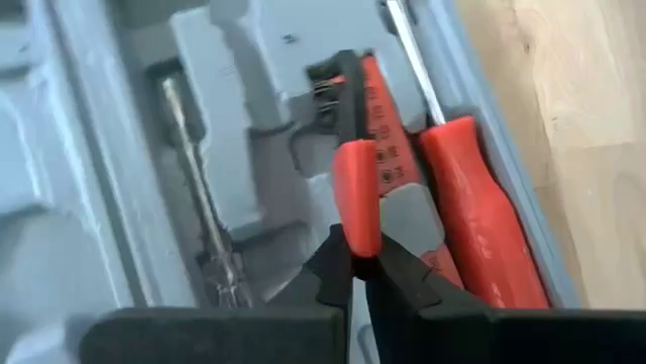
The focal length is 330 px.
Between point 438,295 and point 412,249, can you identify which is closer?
point 438,295

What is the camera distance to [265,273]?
107 mm

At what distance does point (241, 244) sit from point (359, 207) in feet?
0.146

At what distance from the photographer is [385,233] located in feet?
0.353

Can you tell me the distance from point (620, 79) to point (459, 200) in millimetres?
92

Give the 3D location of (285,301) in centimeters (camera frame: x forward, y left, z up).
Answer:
(6.1, 0.8, -2.2)

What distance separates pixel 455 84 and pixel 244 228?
92 mm

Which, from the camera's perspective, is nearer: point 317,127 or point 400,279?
point 400,279

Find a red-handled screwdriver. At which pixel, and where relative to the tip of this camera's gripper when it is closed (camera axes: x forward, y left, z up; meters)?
(474, 218), offset (0.001, -0.040, 0.008)

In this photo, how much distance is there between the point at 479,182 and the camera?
112 millimetres

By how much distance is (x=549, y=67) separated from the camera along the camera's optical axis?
0.429 ft

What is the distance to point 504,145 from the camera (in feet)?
0.392

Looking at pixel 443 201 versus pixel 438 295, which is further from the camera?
pixel 443 201

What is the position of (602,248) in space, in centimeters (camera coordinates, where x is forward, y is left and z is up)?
(12.6, -10.8, -2.5)

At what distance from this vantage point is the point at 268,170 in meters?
0.109

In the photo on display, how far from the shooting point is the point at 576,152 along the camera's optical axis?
0.128m

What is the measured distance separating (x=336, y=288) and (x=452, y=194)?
6.6cm

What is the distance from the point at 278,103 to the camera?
109mm
